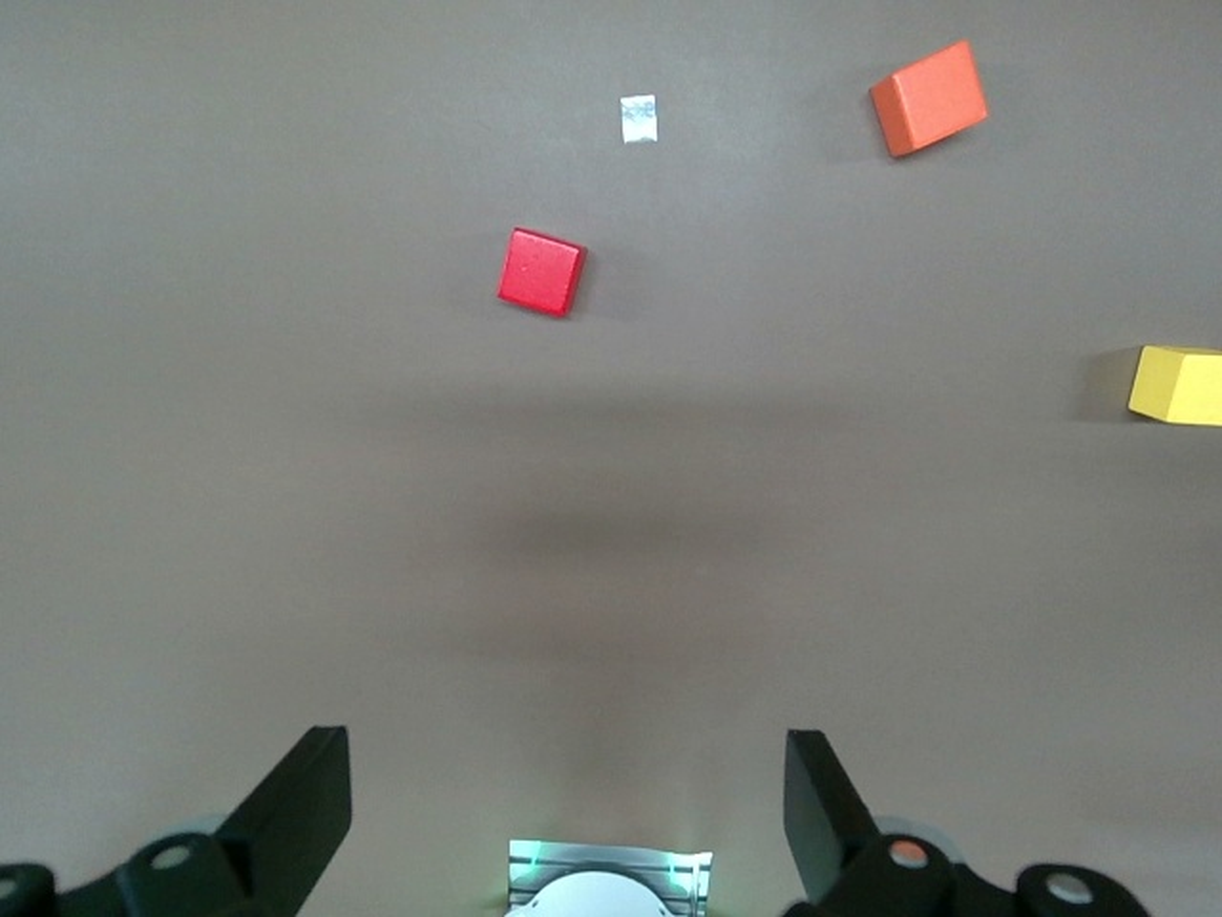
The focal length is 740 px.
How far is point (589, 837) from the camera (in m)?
0.72
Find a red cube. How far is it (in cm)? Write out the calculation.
Pixel: (543, 274)
Opposite edges: (502, 262), (578, 283)
Span in pixels = sqrt((578 - 502)^2 + (283 - 262)^2) = 79 px
Physical span: about 5.5 cm
Depth = focal length * physical span / span in pixels = 740 * 5.5 / 79 = 51.5 cm
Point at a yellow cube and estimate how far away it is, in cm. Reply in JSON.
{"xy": [1177, 384], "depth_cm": 51.4}
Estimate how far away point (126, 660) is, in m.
0.68
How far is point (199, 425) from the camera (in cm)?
60.0
